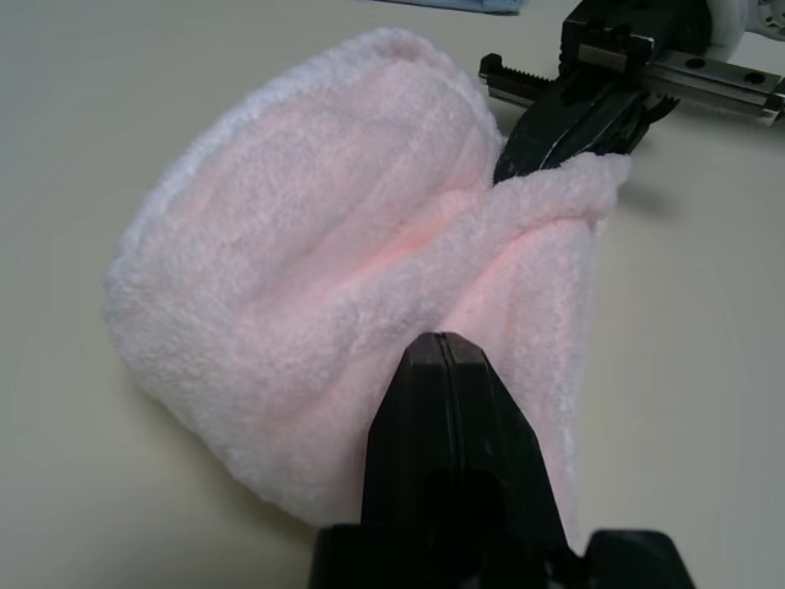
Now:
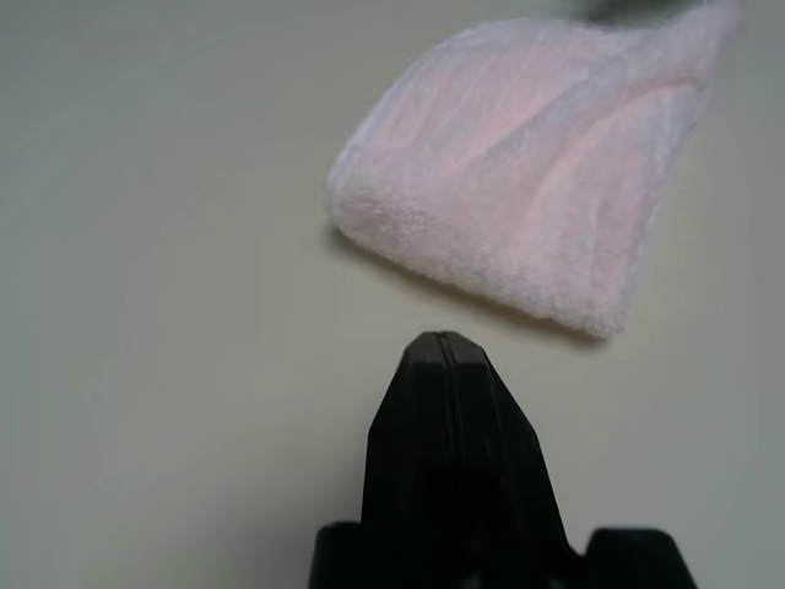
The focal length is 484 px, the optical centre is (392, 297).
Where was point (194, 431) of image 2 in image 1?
out of view
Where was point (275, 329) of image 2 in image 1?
out of view
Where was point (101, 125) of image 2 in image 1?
out of view
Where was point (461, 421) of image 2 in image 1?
on the gripper
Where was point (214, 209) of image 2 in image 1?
out of view
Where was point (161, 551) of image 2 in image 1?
out of view
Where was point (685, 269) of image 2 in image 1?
[617, 456]
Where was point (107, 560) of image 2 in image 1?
out of view
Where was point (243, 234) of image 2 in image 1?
out of view
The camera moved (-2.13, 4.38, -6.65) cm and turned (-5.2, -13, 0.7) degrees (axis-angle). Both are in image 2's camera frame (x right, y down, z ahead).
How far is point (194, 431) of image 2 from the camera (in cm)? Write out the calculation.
Same point in image 1: out of view, so can't triangulate
Depth by eye ≈ 18.2 cm
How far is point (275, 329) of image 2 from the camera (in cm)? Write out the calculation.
Same point in image 1: out of view, so can't triangulate
Depth by eye ≈ 20.4 cm
